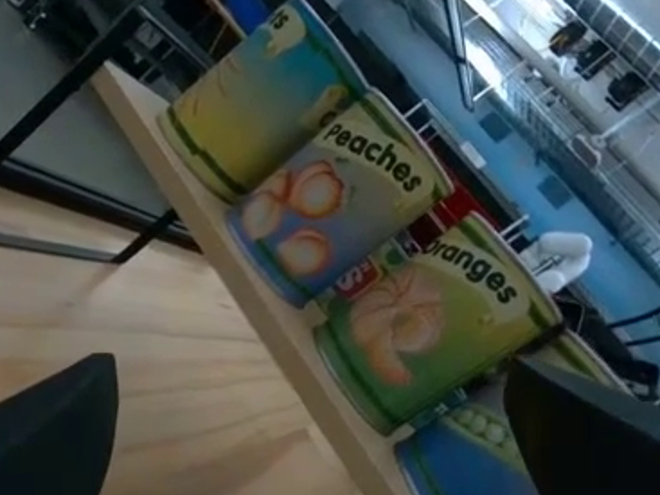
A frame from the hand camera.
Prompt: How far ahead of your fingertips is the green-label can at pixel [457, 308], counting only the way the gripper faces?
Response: 0.143 metres

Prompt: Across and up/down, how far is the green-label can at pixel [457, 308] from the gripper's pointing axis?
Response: right 0.073 metres; down 0.043 metres

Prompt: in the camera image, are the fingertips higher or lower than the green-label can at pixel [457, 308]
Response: lower

